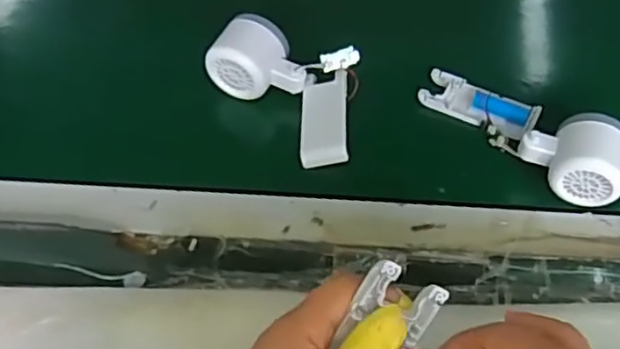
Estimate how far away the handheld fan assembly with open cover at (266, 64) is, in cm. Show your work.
Edge pixels: (204, 59), (360, 59)
Real size ~ 13.4 cm
Size in pixels = 360 - 204 = 156 px
Focal length ~ 640 px
Depth = focal length * real size / size in pixels = 640 * 13.4 / 156 = 55.0 cm
